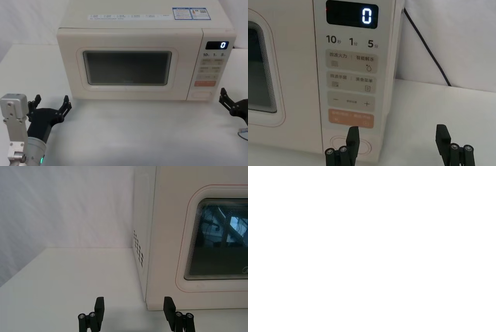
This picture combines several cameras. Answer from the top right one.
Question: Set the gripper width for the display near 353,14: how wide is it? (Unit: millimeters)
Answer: 24 millimetres.

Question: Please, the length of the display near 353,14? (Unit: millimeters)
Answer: 52 millimetres.

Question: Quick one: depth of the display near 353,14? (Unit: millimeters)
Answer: 191 millimetres.

